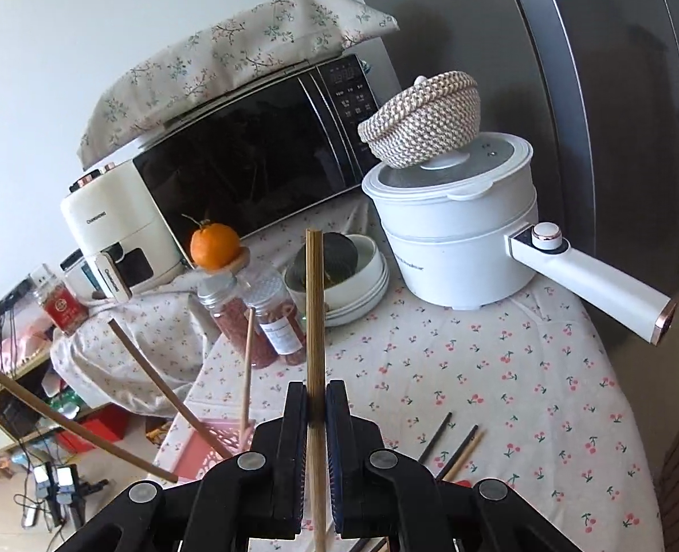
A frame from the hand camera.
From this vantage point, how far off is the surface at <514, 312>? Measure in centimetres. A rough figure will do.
42
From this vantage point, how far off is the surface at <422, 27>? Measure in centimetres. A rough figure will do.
58
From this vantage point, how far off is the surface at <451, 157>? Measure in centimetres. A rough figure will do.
41
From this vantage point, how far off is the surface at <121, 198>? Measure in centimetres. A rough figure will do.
62
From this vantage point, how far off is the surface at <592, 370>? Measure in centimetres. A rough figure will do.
30
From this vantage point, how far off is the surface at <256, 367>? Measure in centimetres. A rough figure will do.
51
